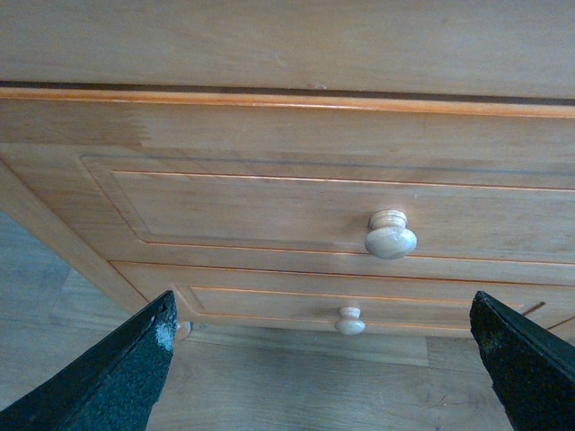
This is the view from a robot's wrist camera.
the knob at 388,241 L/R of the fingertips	Right.
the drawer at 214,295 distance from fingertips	221 mm.
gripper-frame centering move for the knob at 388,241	Right by 39 mm, then down by 24 mm.
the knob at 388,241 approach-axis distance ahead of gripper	66 mm.
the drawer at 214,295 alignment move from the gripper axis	Left by 72 mm, then down by 139 mm.
